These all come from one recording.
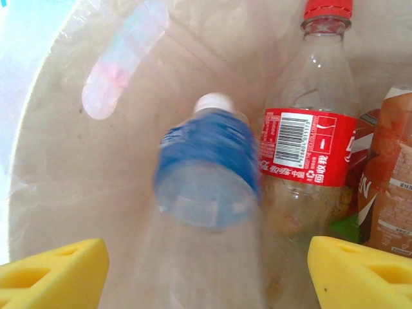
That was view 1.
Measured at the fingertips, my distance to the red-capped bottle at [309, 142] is 10.7 cm.
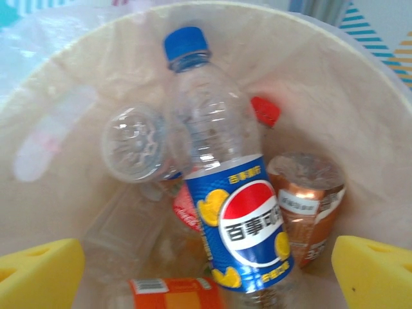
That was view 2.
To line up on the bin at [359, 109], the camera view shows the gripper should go up.
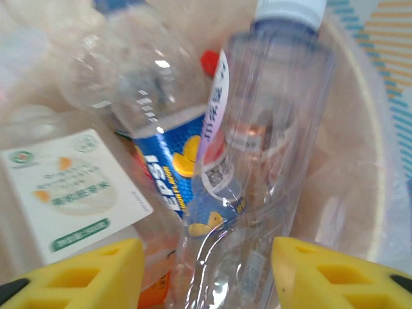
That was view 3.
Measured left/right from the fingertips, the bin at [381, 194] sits 7.3 cm to the right.
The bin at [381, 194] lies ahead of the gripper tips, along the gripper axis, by 1.9 cm.
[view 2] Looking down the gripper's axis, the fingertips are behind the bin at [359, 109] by 8.0 cm.
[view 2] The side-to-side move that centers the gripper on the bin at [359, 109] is 9.2 cm to the right.
